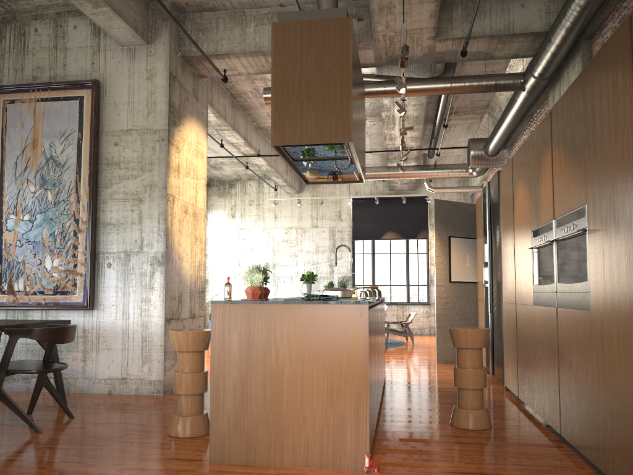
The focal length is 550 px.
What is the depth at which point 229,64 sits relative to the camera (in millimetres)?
8034

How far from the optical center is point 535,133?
18.4 feet

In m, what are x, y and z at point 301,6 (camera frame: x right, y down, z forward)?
(-0.20, -3.42, 7.53)

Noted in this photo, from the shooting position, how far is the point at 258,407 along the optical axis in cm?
423

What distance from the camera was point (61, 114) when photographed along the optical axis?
752 centimetres

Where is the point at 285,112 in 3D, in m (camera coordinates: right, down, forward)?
(-0.25, -1.15, 4.42)

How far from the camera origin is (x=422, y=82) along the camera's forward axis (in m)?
8.01

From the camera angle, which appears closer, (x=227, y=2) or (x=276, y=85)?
(x=276, y=85)

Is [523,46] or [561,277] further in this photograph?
[523,46]

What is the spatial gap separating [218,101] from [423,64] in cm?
409

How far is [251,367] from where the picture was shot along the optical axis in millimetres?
4261

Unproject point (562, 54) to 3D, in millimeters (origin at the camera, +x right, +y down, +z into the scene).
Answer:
(2965, -2425, 6612)

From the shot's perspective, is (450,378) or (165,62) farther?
(450,378)

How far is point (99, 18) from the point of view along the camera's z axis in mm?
6721

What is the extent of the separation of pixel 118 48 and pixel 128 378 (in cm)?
447

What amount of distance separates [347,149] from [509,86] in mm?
4381

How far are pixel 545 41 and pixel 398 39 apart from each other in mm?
1817

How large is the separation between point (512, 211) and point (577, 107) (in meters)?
2.64

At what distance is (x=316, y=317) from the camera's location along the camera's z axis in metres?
4.21

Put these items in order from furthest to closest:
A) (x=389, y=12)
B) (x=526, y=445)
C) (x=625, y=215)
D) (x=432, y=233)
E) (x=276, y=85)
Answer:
(x=432, y=233) > (x=389, y=12) > (x=526, y=445) > (x=276, y=85) > (x=625, y=215)

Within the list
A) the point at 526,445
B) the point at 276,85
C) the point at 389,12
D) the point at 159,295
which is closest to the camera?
the point at 276,85

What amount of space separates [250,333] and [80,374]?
4101mm

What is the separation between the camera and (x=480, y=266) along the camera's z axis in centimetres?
960
